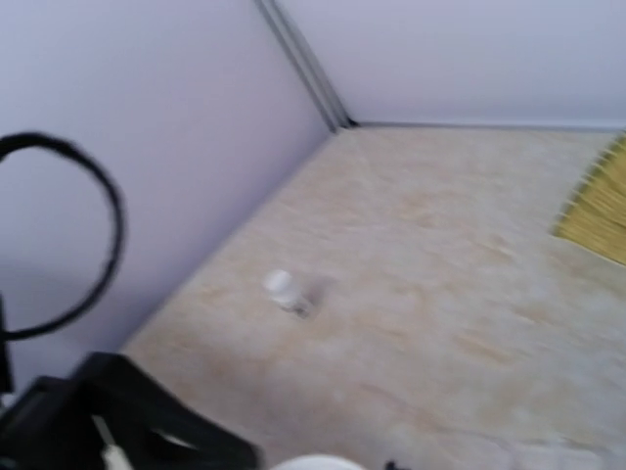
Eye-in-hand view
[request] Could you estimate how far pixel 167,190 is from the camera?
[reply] 79.3 centimeters
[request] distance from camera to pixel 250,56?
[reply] 84.9 centimeters
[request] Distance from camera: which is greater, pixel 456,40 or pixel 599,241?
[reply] pixel 456,40
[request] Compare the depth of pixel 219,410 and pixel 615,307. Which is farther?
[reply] pixel 219,410
